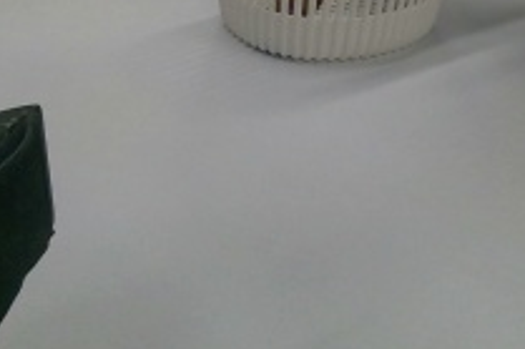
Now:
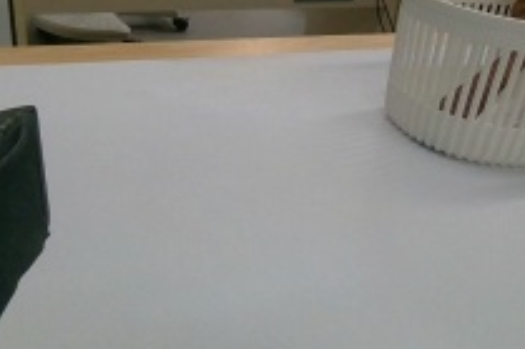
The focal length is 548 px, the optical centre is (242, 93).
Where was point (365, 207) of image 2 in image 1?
[179, 131]
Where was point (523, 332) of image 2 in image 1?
[331, 246]
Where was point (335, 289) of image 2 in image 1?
[123, 235]
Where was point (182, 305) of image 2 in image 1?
out of view
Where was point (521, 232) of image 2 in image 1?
[350, 131]
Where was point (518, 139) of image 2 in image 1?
[352, 29]
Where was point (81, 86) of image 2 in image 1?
out of view
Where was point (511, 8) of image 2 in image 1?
out of view
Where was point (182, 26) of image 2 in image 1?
out of view
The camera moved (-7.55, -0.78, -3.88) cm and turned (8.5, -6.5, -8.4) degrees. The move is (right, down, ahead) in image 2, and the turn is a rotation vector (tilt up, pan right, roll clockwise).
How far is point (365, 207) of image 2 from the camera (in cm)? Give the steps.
Same point in image 1: (179, 131)
Lens distortion: small
Without the rotation = (179, 131) rotated by (-8.5, 6.5, 8.4) degrees = (230, 208)
Disparity in x = 230 - 365 = -135 px
Pixels from centre = 230 - 242 = -12 px
Depth = (focal length * move right - pixels from centre * move ahead) / disparity = (548 * (-7.55) - (-12) * (-3.88)) / (-135) = (-4137.4 - 46.56) / (-135) = -4183.96 / (-135) = 31.0 cm
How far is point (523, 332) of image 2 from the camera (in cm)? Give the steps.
Same point in image 1: (331, 246)
Lens distortion: small
Without the rotation = (331, 246) rotated by (-8.5, 6.5, 8.4) degrees = (371, 360)
Disparity in x = 371 - 523 = -152 px
Pixels from centre = 371 - 242 = 129 px
Depth = (focal length * move right - pixels from centre * move ahead) / disparity = (548 * (-7.55) - 129 * (-3.88)) / (-152) = (-4137.4 - (-500.52)) / (-152) = -3636.88 / (-152) = 23.9 cm
